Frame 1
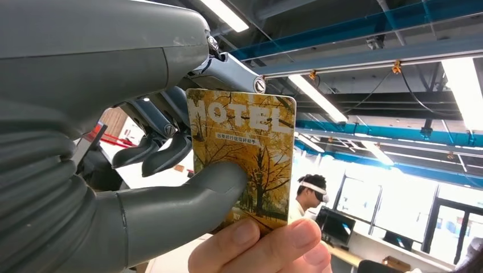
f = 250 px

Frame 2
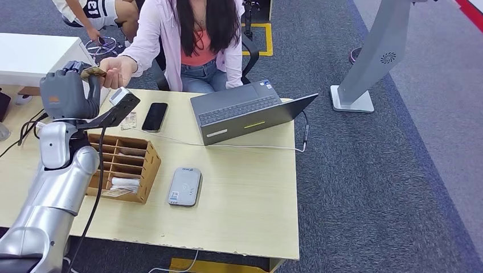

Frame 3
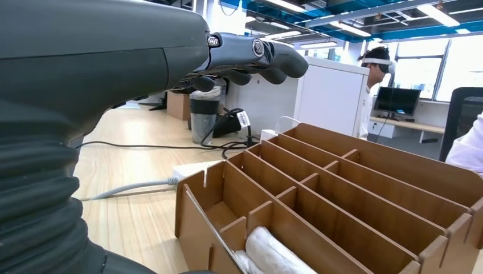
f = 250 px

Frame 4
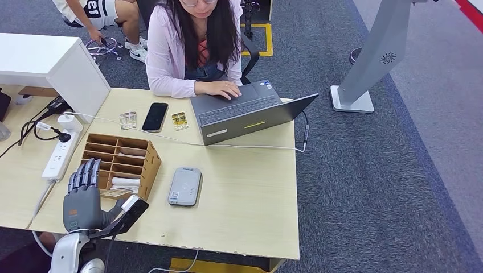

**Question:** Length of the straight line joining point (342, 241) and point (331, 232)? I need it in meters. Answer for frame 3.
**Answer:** 0.010 m

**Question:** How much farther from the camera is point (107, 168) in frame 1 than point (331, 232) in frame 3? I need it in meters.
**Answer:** 0.786 m

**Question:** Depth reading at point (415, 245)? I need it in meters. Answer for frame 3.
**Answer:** 0.149 m

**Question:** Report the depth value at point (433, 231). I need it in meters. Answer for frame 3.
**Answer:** 0.141 m

